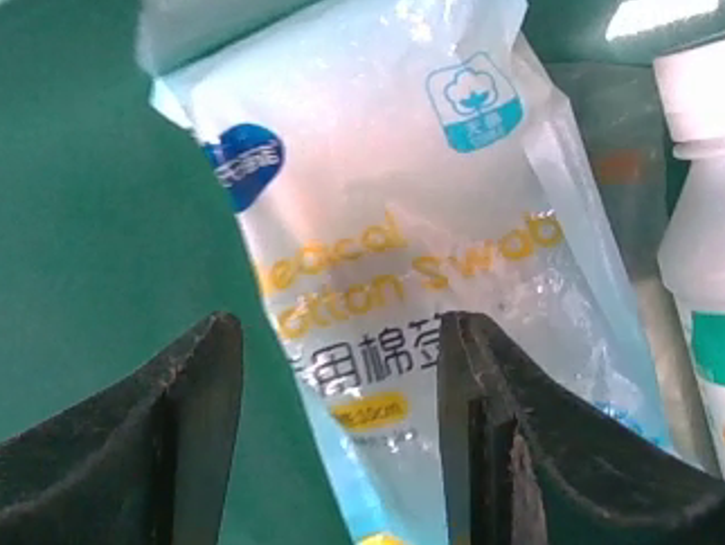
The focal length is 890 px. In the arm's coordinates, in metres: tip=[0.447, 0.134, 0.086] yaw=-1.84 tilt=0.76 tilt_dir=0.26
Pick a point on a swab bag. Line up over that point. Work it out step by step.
Swab bag: pixel (408, 176)
Going straight down, the gripper lands at: (399, 286)
Error right in the picture: about 0.003 m
Error up in the picture: about 0.023 m
Picture right, in the arm's axes = (cos(yaw), sin(yaw)) = (cos(-1.84), sin(-1.84)) = (-0.266, -0.964)
Picture up, in the arm's axes = (-sin(yaw), cos(yaw)) = (0.964, -0.266)
Move = error right * picture right + error up * picture up = 0.003 * (-0.266, -0.964) + 0.023 * (0.964, -0.266) = (0.021, -0.009) m
New position = tip + move = (0.447, 0.134) + (0.021, -0.009) = (0.468, 0.125) m
Distance to move = sqrt(0.021^2 + (-0.009)^2) = 0.023 m
Lined up to begin with (within 0.02 m)? 0.023 >= 0.02, so no
